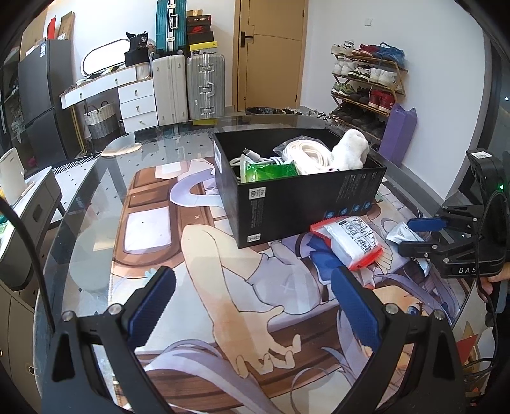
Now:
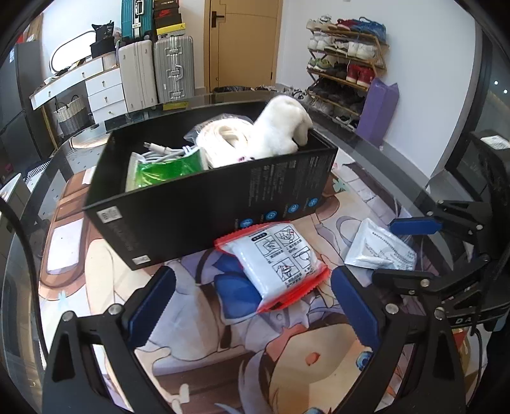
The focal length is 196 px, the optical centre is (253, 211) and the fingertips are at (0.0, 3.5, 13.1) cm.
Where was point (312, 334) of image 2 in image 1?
[378, 291]
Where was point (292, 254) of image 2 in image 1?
[364, 234]
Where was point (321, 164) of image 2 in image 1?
[377, 177]
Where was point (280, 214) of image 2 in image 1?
[348, 211]
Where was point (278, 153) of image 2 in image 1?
[352, 168]
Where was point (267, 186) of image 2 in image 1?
[348, 189]
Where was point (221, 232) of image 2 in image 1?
[312, 221]
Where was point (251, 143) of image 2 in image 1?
[335, 160]
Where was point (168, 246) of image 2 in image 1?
[275, 228]
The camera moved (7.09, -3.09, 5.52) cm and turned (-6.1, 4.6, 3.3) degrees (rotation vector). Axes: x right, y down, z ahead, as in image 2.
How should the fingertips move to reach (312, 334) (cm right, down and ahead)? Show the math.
Match in image 1: (378, 291)
Lens distortion: significant, but it mostly cancels in the depth
With the camera's turn undone = (378, 291) rotated by (6.1, -4.6, -3.3) degrees = (357, 258)
Disparity in y = 258 − 334 = -76 px
Pixels from centre = 258 − 211 = 47 px
Depth = (focal length × move down − pixels from centre × move ahead) ÷ disparity = (196 × (-3.09) − 47 × 5.52) ÷ (-76) = (-605.64 − 259.44) ÷ (-76) = -865.08 ÷ (-76) = 11.4 cm
Right of the camera ≈ 4.1 cm
Down from the camera ≈ 8.6 cm
Offset = (right, down, depth) − fingertips = (4.1, 8.6, 11.4) − (0.0, 3.5, 13.1) = (4.1, 5.1, -1.7) cm
Would the fingertips close on that exact spot? no
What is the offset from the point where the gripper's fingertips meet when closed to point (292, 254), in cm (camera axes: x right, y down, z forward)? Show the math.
Match in image 1: (364, 234)
Lens distortion: too large to triangulate
Depth ≈ 12.9 cm
Right of the camera = (x − centre x) × depth ÷ focal length = (292 − 253) × 12.9 ÷ 196 = 2.6 cm
Down from the camera = (y − centre y) × depth ÷ focal length = (254 − 211) × 12.9 ÷ 196 = 2.8 cm
Offset = (right, down, depth) − fingertips = (2.6, 2.8, 12.9) − (0.0, 3.5, 13.1) = (2.6, -0.7, -0.2) cm
Would the fingertips close on that exact spot? maybe
